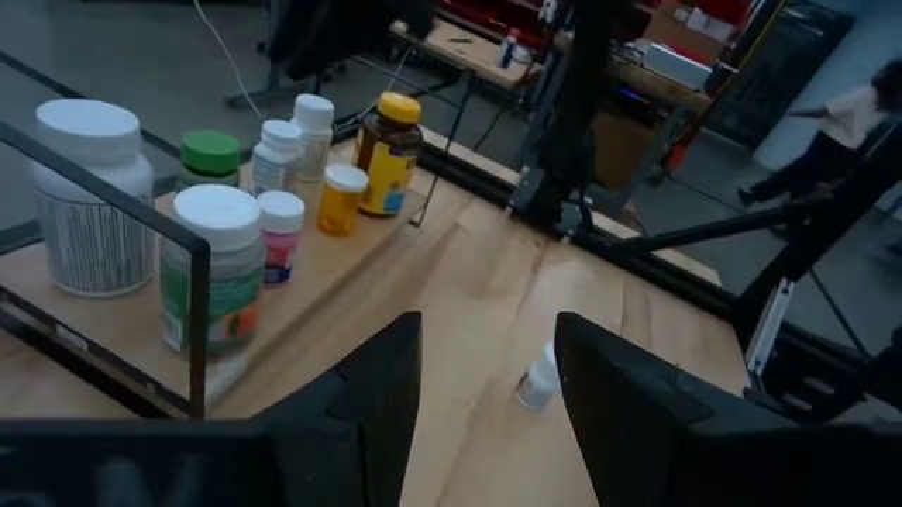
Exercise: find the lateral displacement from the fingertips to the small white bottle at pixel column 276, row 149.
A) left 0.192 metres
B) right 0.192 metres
A) left 0.192 metres
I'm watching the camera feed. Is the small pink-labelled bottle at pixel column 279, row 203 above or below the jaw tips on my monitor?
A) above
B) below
A) above
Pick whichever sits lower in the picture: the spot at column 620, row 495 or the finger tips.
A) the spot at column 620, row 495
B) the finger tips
A) the spot at column 620, row 495
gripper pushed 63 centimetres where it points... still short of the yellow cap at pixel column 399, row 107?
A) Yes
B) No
B) No
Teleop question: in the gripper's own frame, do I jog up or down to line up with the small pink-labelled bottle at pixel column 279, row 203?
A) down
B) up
A) down
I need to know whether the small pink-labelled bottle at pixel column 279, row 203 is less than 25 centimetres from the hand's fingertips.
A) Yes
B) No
B) No
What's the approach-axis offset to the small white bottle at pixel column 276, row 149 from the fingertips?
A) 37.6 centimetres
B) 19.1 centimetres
A) 37.6 centimetres
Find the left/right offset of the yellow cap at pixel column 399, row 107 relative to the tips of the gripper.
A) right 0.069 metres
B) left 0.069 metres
B) left 0.069 metres
